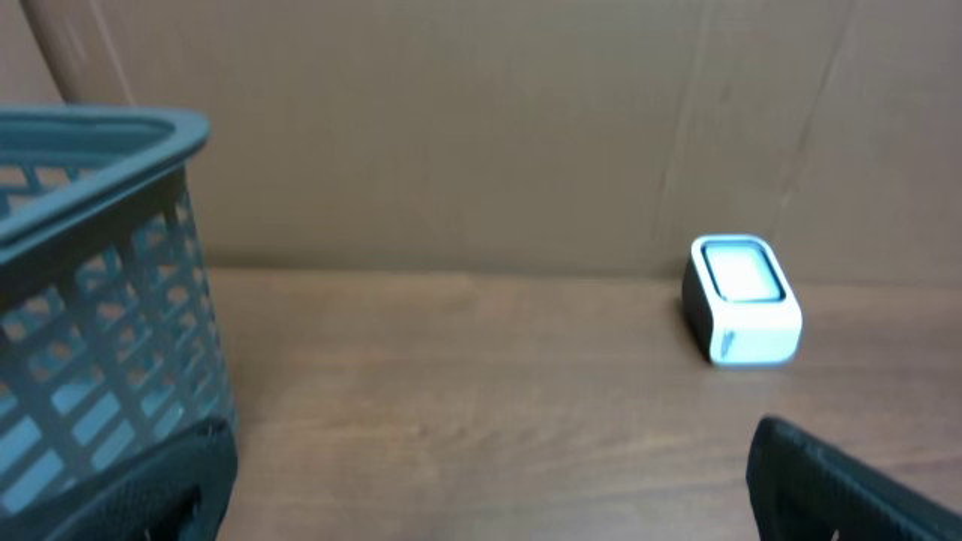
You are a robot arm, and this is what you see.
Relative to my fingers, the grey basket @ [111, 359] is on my left.
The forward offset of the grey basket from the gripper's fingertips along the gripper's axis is fourteen centimetres.
